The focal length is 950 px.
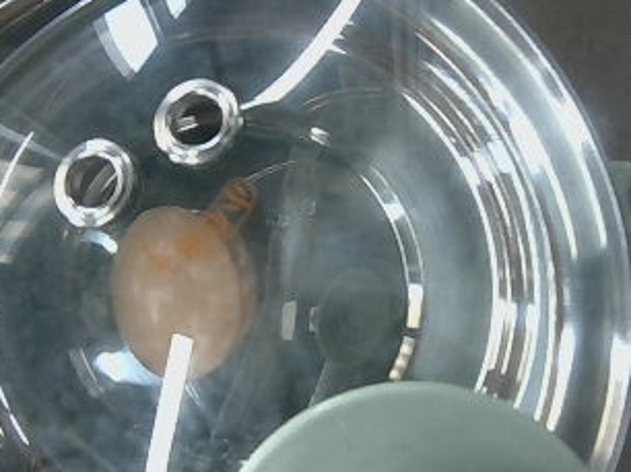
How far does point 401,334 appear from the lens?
293 millimetres

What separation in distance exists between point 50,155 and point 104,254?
0.117ft

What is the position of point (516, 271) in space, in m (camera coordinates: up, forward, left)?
(-0.010, 0.277, -0.059)

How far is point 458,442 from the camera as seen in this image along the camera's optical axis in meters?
0.151

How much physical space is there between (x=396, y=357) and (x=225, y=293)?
0.059m

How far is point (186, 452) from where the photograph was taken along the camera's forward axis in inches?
10.23

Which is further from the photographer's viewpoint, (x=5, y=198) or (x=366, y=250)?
(x=366, y=250)

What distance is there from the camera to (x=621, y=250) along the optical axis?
256mm

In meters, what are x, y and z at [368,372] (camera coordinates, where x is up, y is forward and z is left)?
(-0.042, 0.293, -0.016)

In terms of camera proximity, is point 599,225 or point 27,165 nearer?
point 27,165

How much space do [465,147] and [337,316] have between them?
0.064 metres

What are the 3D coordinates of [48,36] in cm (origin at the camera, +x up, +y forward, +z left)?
(4.3, 20.8, 5.8)

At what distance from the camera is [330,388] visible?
11.27 inches

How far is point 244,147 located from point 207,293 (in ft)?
0.146

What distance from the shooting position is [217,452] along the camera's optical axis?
0.264m

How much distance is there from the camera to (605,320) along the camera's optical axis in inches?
10.47

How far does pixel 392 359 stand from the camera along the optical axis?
0.295 meters

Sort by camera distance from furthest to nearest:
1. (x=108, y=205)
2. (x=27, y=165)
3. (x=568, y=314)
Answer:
(x=568, y=314) → (x=108, y=205) → (x=27, y=165)

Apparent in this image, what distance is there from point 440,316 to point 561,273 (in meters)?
0.040

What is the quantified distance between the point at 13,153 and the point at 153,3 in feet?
0.153

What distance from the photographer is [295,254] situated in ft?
0.920

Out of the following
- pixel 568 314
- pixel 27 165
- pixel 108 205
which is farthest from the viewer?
pixel 568 314

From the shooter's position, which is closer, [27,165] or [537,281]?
[27,165]
